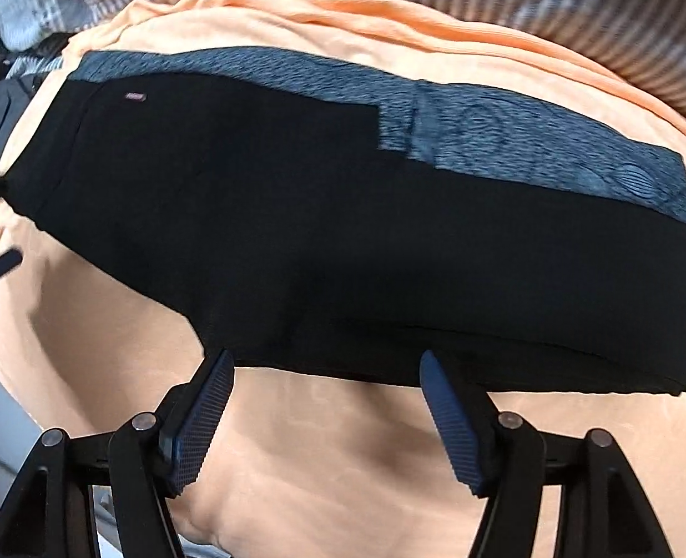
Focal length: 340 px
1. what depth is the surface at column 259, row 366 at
approximately 19.3 cm
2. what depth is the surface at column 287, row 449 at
approximately 19.2 cm
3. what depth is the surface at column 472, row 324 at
approximately 17.4 cm
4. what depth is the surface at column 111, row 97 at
approximately 21.9 cm
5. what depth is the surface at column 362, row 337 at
approximately 18.2 cm
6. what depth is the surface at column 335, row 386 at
approximately 19.1 cm
